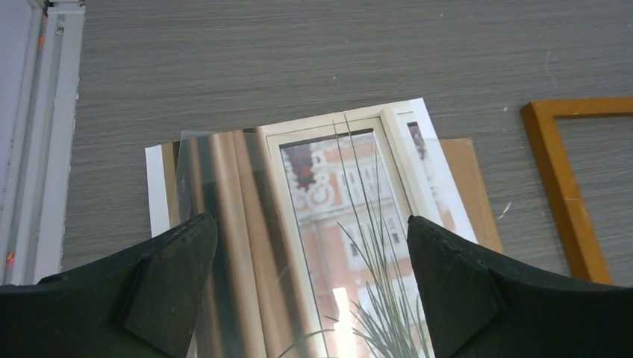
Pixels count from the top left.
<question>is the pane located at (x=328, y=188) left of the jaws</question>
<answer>no</answer>
